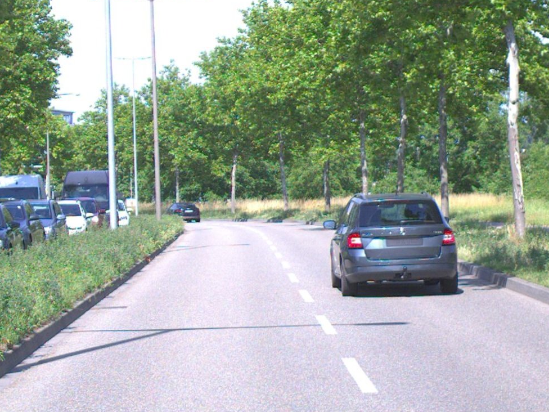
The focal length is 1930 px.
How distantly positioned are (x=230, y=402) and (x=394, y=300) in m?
11.4

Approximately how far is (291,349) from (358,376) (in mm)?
2784

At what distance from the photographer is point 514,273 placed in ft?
97.6

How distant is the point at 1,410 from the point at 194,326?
7796mm

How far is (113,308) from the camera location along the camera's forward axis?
80.3ft

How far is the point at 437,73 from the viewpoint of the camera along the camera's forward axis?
5947 centimetres

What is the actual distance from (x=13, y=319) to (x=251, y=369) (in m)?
2.19

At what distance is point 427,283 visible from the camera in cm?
2815

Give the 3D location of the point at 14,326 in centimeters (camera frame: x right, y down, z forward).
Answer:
(-230, 105, 1702)

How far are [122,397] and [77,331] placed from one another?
6441mm

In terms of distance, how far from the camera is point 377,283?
26.8 meters

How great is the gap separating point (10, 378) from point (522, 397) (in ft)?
14.8

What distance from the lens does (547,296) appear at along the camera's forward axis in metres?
24.9

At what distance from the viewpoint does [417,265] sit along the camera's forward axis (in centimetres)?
2595

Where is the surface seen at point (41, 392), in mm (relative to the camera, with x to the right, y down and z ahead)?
(-1783, 1414, 14745)

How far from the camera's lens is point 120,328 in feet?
68.9

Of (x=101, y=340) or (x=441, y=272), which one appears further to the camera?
(x=441, y=272)

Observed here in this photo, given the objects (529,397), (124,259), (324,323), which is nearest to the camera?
(529,397)

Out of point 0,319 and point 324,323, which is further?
point 324,323

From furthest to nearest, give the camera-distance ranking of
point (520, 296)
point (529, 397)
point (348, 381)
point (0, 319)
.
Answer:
1. point (520, 296)
2. point (0, 319)
3. point (348, 381)
4. point (529, 397)

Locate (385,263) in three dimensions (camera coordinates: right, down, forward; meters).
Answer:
(1.50, 0.78, 26.20)

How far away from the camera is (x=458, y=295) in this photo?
25.8 metres

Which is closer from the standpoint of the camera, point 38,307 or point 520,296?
point 38,307
